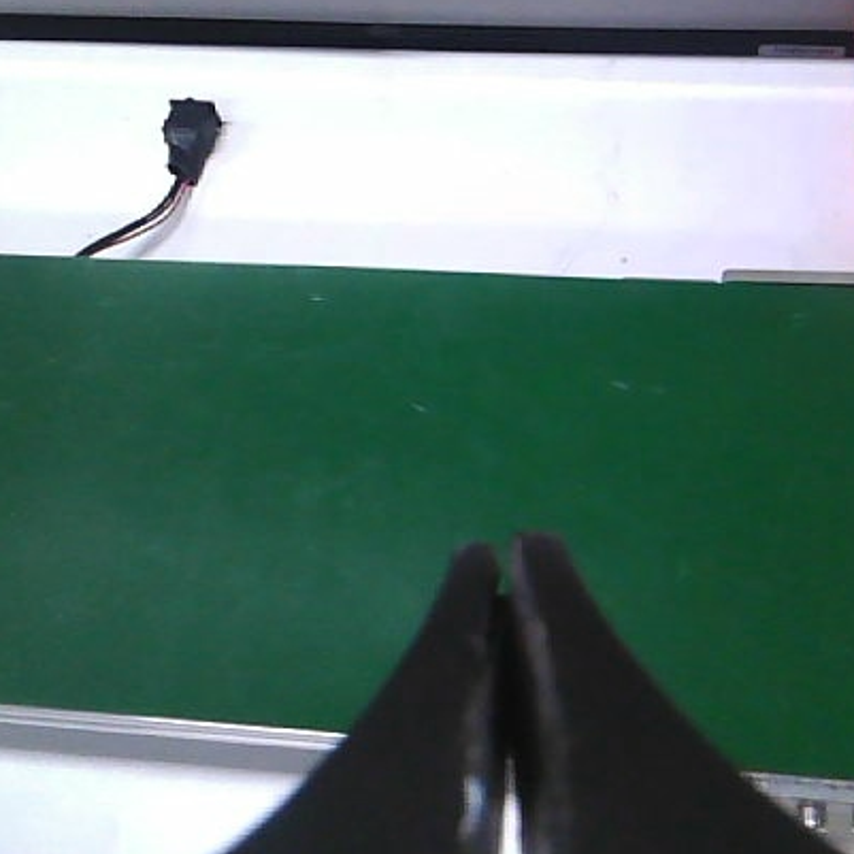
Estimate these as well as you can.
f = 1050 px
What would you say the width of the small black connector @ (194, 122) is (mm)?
22
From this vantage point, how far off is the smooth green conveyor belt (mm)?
315
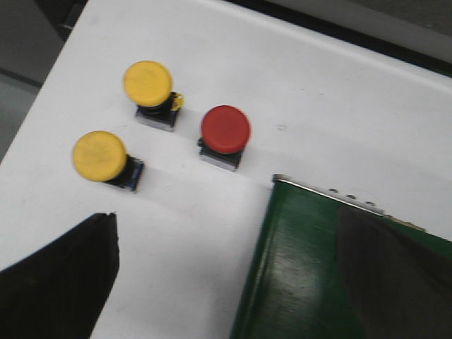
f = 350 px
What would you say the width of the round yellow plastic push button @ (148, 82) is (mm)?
36
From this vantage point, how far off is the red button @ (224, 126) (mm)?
260
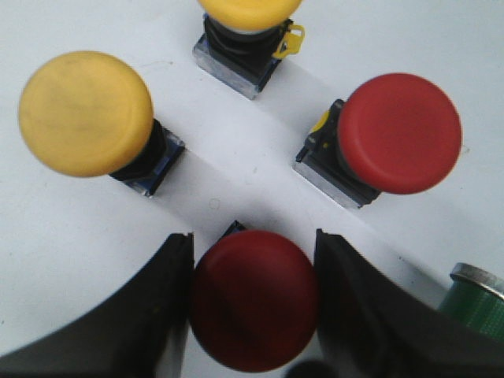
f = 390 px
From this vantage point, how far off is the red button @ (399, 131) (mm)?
119
